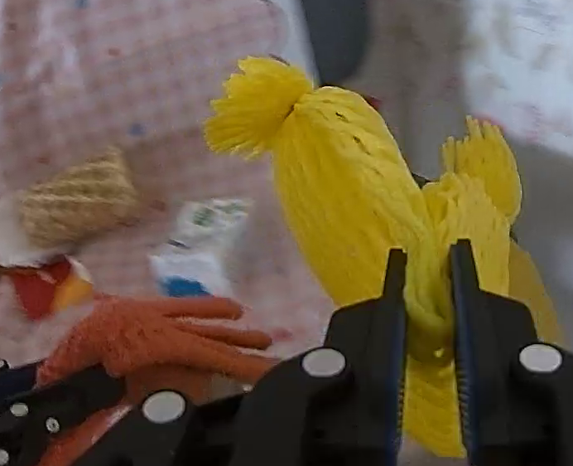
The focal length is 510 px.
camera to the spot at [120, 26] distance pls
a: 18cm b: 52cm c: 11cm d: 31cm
b
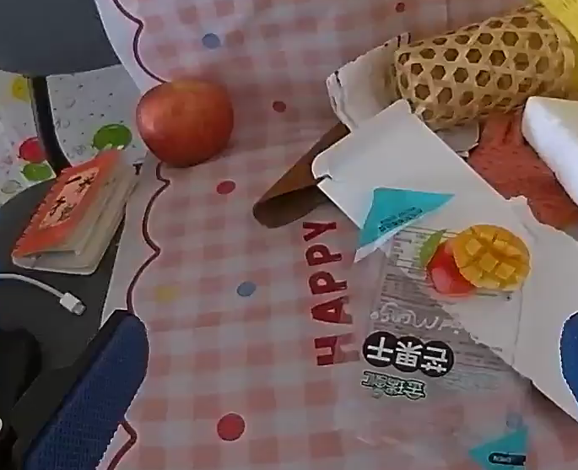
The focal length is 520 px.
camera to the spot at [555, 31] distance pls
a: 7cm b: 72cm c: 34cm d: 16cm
c
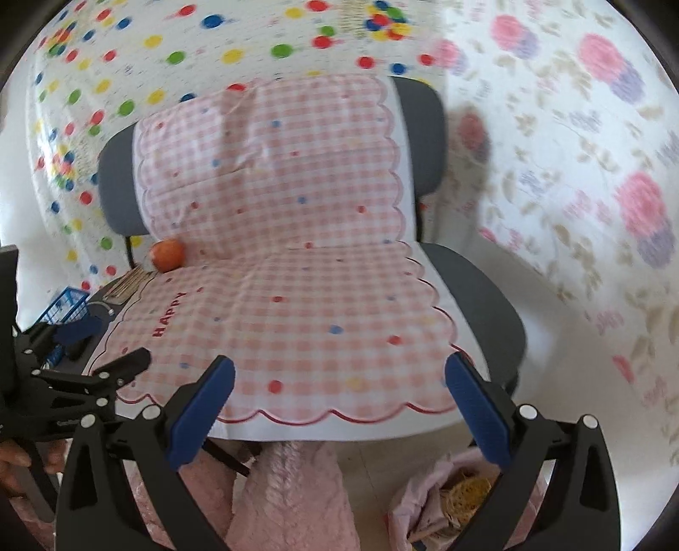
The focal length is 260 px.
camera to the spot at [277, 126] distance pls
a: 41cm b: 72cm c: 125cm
a
